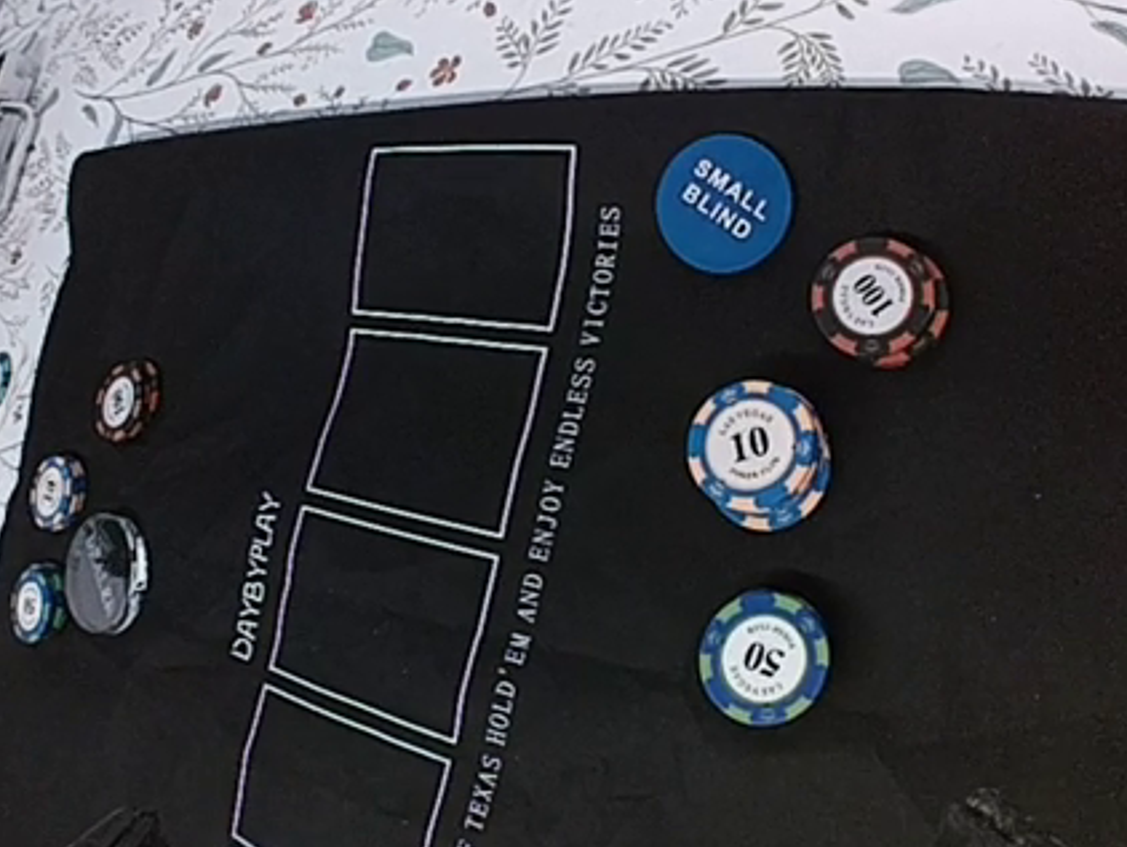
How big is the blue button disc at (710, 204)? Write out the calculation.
Real size: about 4.7 cm
Edge pixels: (658, 204), (791, 204)
Apparent size = 791 - 658 = 133 px
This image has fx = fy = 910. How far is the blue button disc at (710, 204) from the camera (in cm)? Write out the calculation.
Depth = focal length * real size / apparent size = 910 * 4.7 / 133 = 32.2 cm
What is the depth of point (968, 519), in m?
0.250
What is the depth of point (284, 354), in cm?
39.4
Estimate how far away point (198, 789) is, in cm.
35.6
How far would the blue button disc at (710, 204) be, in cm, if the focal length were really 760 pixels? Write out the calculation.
Depth = focal length * real size / apparent size = 760 * 4.7 / 133 = 26.9 cm
